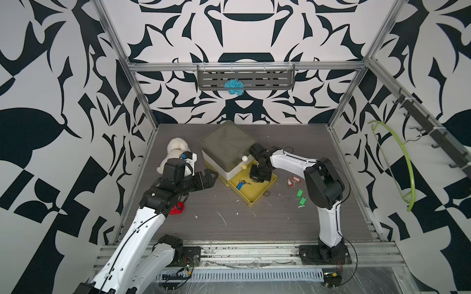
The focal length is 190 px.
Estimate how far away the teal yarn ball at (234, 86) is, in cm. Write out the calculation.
Actual size ≈ 10.7 cm
Endpoints: (223, 86), (244, 86)
Size in pixels = 244 - 223 = 21 px
Distance from the camera = focal length * actual size / size in pixels = 190 * 10.7 / 21 = 96.8 cm
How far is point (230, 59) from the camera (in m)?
0.935
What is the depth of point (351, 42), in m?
0.885
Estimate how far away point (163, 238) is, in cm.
66.2
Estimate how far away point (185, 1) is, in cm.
74.5
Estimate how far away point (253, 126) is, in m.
1.254
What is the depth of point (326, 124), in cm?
126.7
